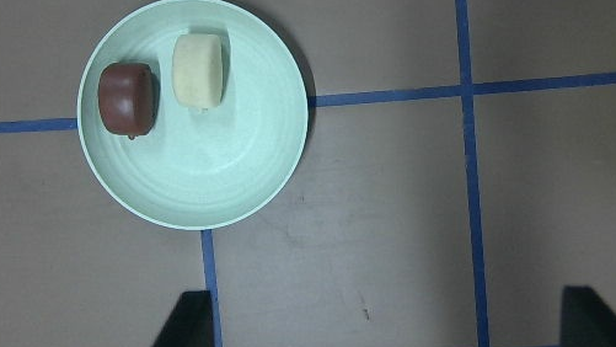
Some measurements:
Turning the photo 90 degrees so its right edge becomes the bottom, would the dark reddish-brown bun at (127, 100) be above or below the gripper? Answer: Above
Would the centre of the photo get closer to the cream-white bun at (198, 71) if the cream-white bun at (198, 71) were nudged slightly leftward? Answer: No
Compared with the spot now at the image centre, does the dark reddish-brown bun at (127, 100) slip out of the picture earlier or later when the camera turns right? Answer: Earlier
